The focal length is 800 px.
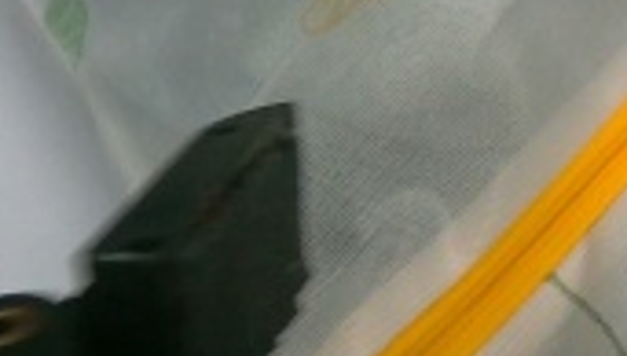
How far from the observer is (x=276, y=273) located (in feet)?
0.300

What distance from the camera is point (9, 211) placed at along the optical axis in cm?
24.5

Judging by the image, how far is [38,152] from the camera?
25.3 cm

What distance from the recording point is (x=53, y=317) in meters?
0.073
